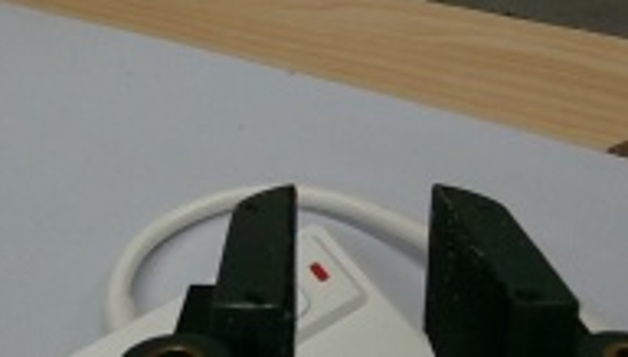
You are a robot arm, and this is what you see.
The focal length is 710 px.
- camera range to the spot at (443, 204): 10.8 cm
- estimated depth of the spot at (459, 299): 9.5 cm
- 3D distance between the spot at (626, 8) and the spot at (593, 276): 131.8 cm
- the spot at (593, 276)/the spot at (449, 70) closer to camera: the spot at (593, 276)
- nearer of the spot at (345, 47) and the spot at (626, 8): the spot at (345, 47)
- point-to-point distance the spot at (443, 204)–the spot at (449, 70): 22.6 cm
